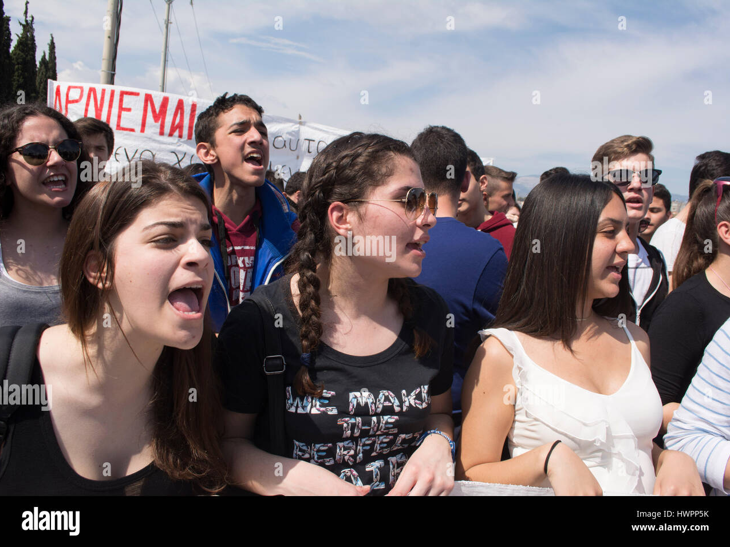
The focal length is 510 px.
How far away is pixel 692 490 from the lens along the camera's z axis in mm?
1935

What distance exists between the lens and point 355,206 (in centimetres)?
208

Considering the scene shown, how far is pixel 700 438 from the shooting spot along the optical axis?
7.19 ft

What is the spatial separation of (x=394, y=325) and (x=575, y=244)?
2.85 feet

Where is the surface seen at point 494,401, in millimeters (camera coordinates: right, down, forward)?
(530, 522, 2089)

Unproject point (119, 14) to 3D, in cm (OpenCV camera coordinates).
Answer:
(-308, -325, 642)

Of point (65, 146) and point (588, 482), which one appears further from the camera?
point (65, 146)

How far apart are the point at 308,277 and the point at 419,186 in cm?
60

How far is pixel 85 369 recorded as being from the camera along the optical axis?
1.68 m

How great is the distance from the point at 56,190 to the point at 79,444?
1565 mm

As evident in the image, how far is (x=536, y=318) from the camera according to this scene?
7.46 feet

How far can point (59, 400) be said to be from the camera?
164cm

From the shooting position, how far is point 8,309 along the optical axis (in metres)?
2.32

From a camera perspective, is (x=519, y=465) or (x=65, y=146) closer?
(x=519, y=465)

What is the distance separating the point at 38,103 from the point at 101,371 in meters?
1.97

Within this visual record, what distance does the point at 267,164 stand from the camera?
3915 mm

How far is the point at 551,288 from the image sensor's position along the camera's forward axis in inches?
88.9

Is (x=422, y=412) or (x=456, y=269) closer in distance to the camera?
(x=422, y=412)

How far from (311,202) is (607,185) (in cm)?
132

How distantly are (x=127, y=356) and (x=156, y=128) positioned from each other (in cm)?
605

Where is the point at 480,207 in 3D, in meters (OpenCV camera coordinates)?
(1.16, -0.66, 5.15)

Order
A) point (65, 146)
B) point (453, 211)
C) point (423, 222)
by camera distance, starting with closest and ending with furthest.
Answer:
point (423, 222) < point (65, 146) < point (453, 211)
